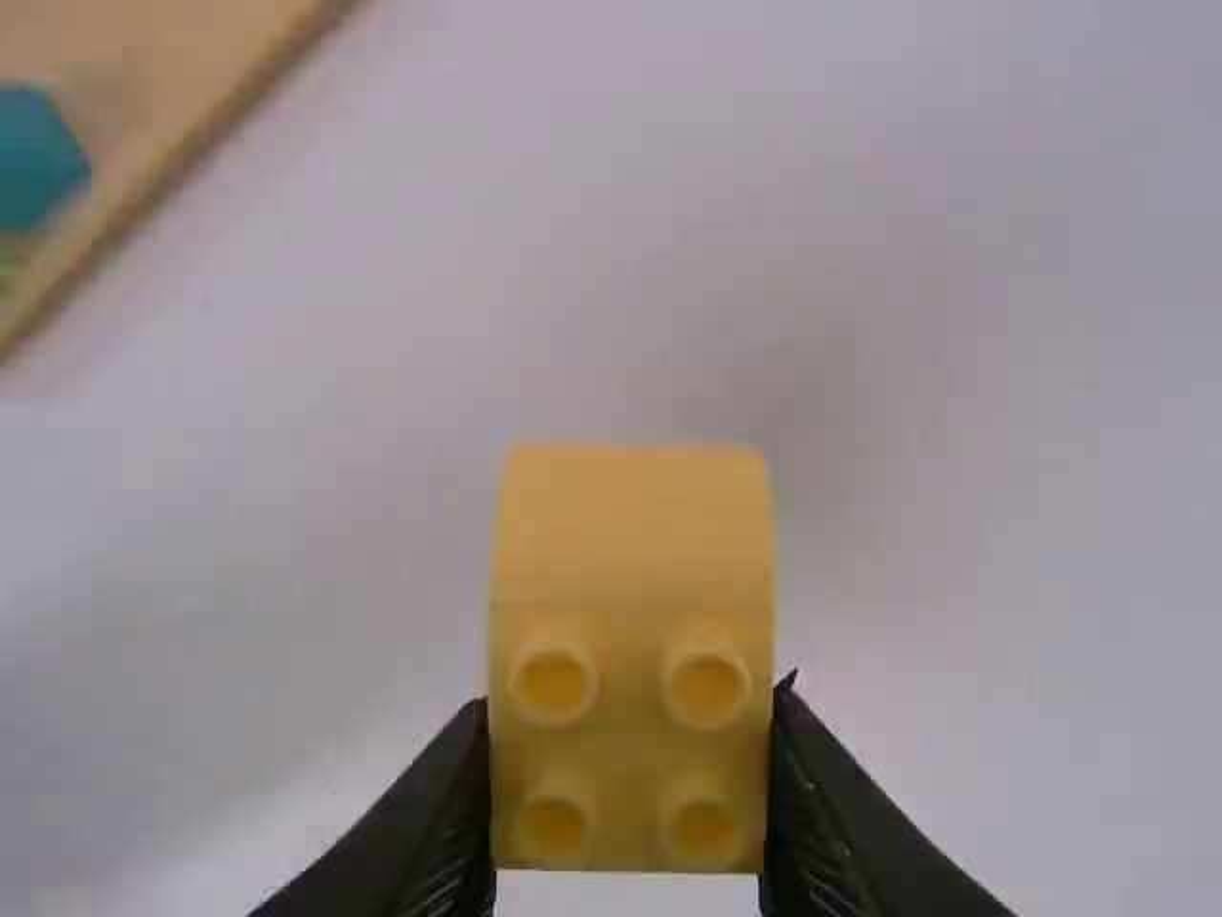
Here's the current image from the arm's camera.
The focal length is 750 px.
For the yellow studded block @ <631, 616>, the width is 3.1cm.
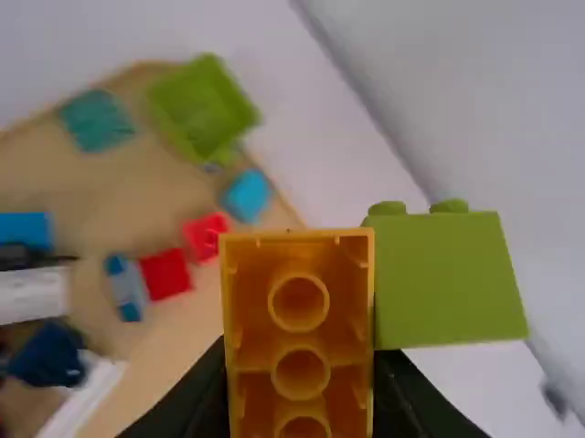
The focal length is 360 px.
For the green block @ <199, 107>, the width is 6.3cm.
